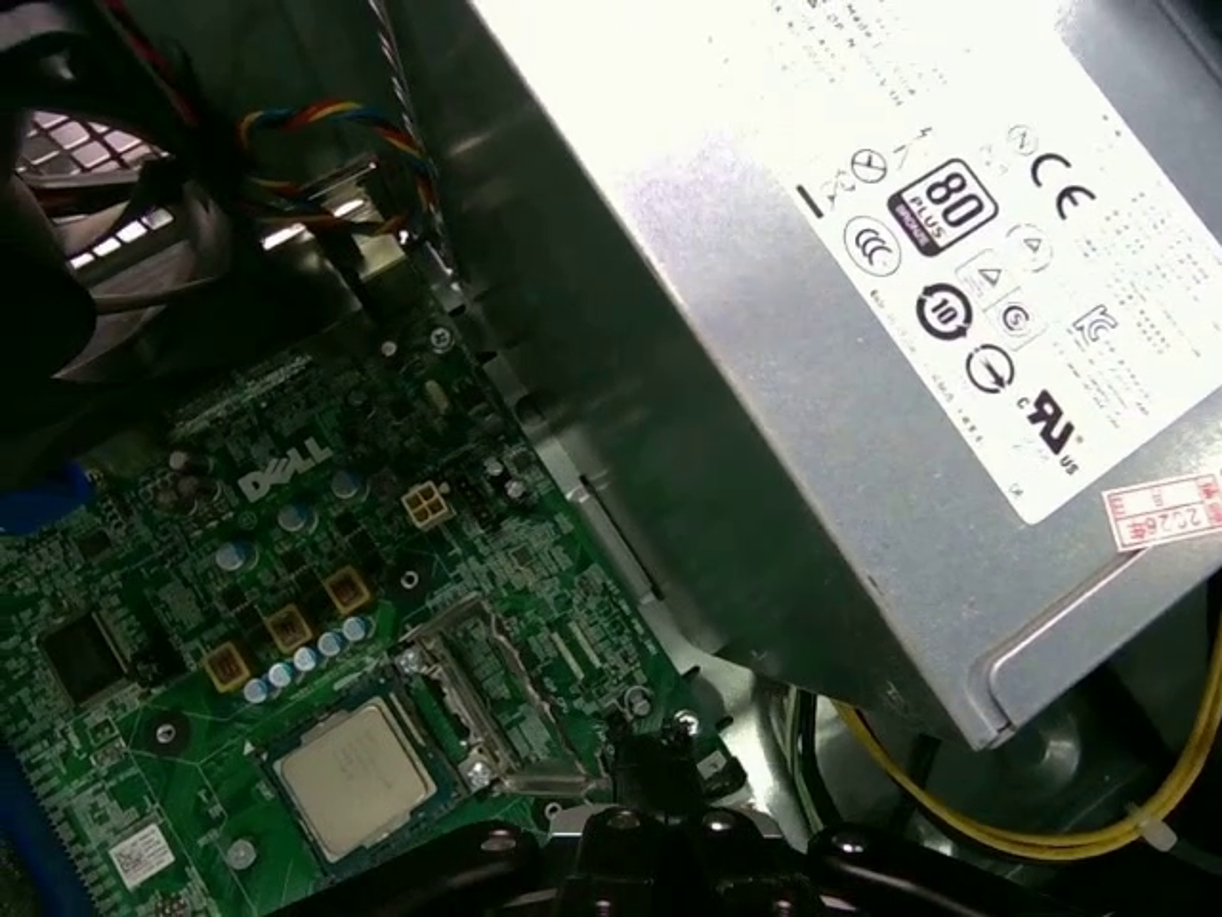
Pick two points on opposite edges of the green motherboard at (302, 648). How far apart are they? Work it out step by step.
Physical span: about 16.0 cm
Edge pixels: (36, 793), (568, 505)
Apparent span = sqrt((568 - 36)^2 + (793 - 505)^2) = 605 px
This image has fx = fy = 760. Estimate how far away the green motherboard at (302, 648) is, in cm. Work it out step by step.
Depth = focal length * physical span / apparent span = 760 * 16.0 / 605 = 20.1 cm
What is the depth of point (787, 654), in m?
0.129
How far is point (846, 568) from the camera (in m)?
0.083
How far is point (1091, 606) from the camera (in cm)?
8.2
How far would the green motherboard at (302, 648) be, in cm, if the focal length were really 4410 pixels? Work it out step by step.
Depth = focal length * physical span / apparent span = 4410 * 16.0 / 605 = 116.6 cm
